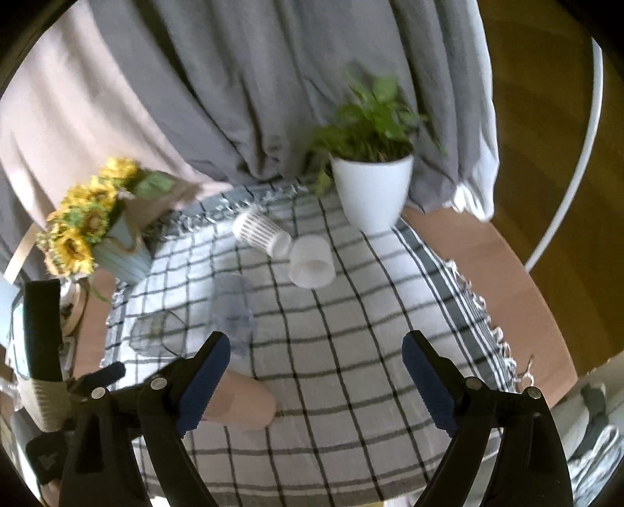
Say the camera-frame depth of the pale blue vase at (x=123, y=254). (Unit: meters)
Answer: I'd estimate 0.387 meters.
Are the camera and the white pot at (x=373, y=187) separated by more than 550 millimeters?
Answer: No.
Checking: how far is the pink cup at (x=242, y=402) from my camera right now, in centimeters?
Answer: The depth is 20.9 centimeters.
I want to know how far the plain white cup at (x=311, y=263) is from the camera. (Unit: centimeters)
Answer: Around 35.1 centimeters.
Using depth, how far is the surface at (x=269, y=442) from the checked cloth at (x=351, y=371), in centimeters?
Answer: I'd say 14.7 centimeters.
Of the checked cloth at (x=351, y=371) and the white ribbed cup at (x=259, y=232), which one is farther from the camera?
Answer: The white ribbed cup is the more distant one.
